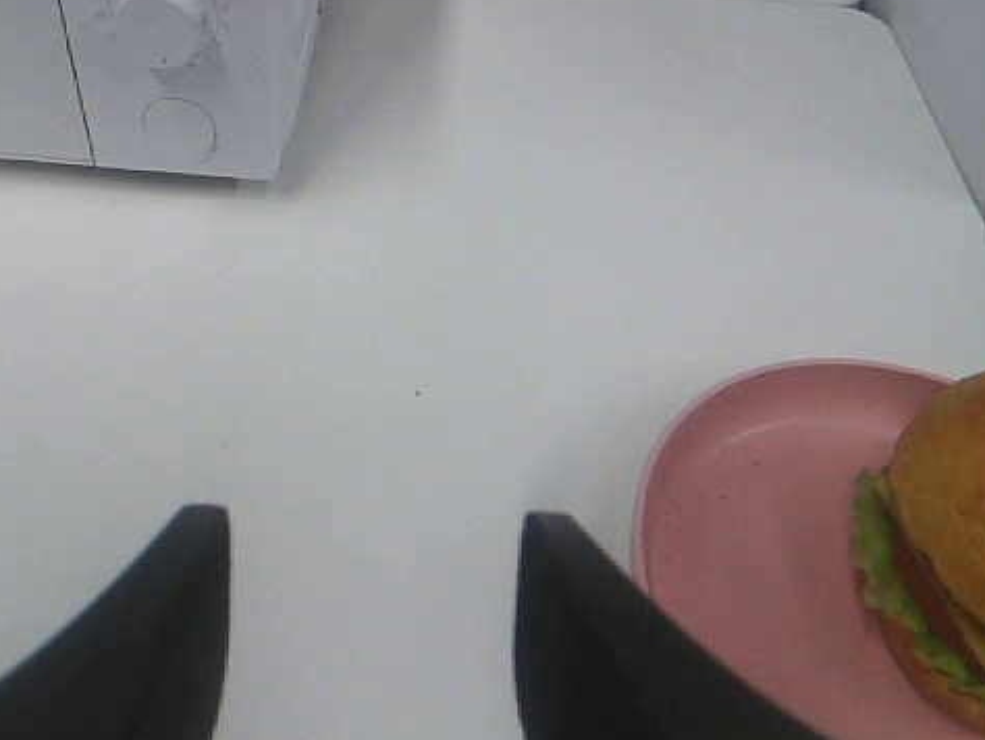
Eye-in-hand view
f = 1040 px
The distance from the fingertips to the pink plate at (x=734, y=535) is 0.297 m.
